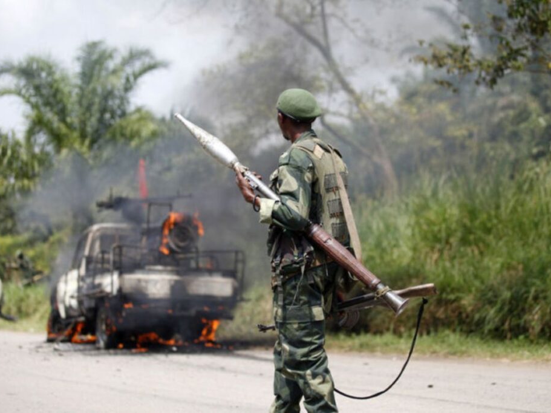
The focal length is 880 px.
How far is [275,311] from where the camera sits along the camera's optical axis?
13.7ft

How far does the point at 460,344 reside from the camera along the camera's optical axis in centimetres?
1071

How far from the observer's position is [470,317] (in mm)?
11281

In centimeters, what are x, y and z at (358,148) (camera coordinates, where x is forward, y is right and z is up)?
(2071, 194, 136)

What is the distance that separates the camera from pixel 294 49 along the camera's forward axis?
20.2m

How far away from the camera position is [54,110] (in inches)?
892

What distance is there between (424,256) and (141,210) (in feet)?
14.1

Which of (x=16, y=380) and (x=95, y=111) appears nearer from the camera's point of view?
(x=16, y=380)

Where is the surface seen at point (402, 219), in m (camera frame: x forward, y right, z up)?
(13.72, 1.97, -0.21)

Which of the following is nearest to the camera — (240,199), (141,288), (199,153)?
(141,288)

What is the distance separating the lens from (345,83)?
20881 millimetres

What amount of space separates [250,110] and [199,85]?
161 cm

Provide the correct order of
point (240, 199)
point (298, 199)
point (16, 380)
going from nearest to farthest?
point (298, 199), point (16, 380), point (240, 199)

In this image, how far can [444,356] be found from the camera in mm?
10407

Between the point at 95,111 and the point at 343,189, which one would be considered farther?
the point at 95,111

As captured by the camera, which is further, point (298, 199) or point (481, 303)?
point (481, 303)

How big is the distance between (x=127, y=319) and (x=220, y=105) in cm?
996

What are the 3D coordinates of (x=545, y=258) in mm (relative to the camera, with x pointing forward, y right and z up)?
(10720, 3261, -629)

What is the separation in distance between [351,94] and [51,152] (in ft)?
25.6

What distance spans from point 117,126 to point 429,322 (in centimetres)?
1295

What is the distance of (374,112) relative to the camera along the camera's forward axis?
70.3ft

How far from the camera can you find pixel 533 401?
256 inches

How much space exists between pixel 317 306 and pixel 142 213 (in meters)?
9.51
